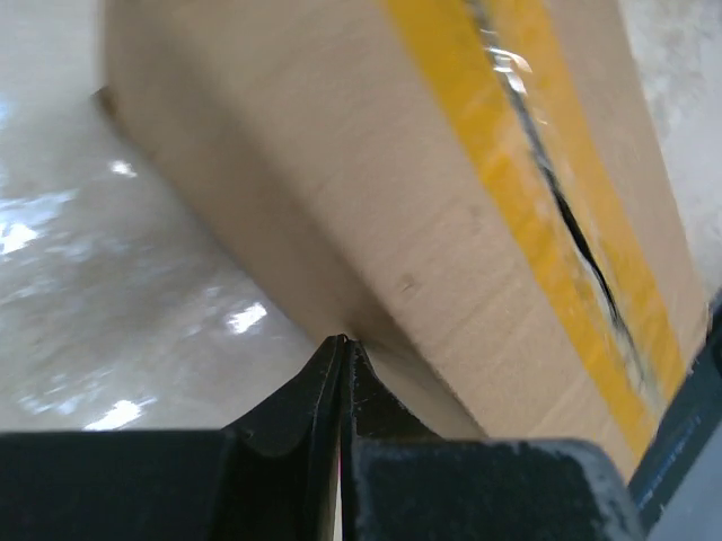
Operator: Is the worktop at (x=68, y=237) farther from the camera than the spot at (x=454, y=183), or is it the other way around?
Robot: worktop at (x=68, y=237)
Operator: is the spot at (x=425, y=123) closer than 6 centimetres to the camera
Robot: nope
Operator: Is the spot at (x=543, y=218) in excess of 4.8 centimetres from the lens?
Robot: yep
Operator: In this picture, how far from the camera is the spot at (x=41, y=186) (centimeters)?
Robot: 17.3
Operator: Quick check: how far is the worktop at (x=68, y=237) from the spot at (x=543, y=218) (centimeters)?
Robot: 18.1
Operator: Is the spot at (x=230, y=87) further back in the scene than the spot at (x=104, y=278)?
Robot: nope
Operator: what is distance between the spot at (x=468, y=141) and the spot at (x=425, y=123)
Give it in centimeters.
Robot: 1.2
